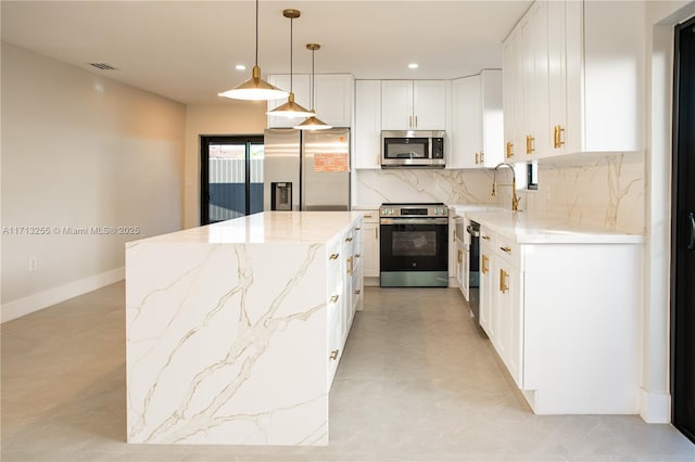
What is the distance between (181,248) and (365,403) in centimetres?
123

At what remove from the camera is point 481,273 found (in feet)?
12.8

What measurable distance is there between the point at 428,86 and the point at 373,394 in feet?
13.6

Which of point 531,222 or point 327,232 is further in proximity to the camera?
point 531,222

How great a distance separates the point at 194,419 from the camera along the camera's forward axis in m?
2.37

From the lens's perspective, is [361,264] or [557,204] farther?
[361,264]

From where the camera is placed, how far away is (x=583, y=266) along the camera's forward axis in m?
2.65

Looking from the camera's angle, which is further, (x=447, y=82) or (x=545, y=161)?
(x=447, y=82)

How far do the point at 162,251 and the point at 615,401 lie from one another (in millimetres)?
2241

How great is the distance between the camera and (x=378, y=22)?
159 inches

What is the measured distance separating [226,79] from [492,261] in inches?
155

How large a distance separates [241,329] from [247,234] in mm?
552

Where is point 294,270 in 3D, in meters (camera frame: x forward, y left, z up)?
(2.33, 0.22, -0.17)

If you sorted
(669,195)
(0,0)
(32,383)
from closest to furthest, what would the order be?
(669,195)
(32,383)
(0,0)

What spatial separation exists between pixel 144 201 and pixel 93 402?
451cm

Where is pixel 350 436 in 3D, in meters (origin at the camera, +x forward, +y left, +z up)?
(2.44, -0.01, -0.91)

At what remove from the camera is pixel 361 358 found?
11.7 ft

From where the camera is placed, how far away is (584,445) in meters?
2.34

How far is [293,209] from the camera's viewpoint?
6023 mm

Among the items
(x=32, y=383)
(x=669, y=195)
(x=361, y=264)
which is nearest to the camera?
(x=669, y=195)

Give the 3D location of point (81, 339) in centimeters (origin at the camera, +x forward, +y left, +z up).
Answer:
(398, 193, -79)

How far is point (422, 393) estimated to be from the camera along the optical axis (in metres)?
2.96

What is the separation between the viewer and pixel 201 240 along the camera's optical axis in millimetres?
2459
